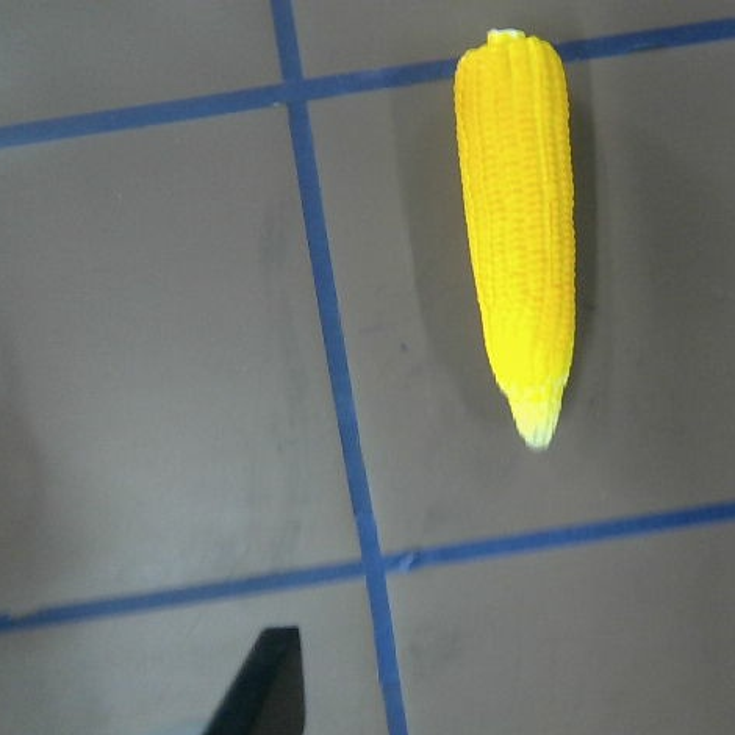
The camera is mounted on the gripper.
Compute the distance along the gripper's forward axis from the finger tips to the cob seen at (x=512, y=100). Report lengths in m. 0.170 m from the fingertips.
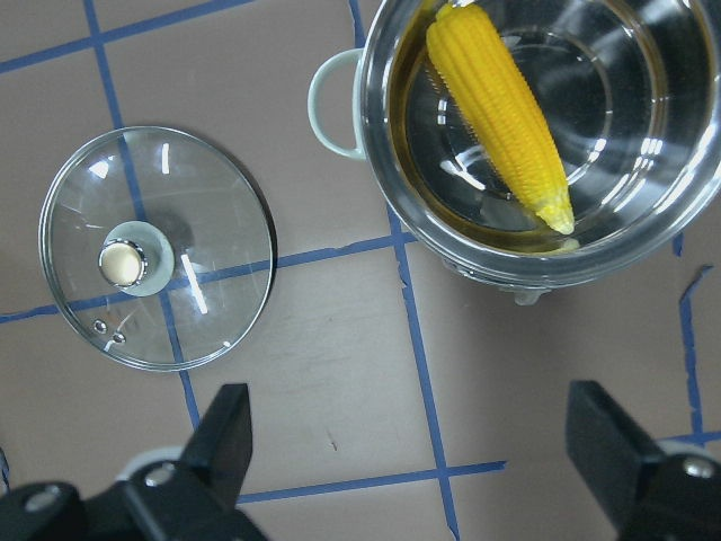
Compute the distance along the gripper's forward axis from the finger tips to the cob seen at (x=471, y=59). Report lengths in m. 0.233 m from the fingertips.
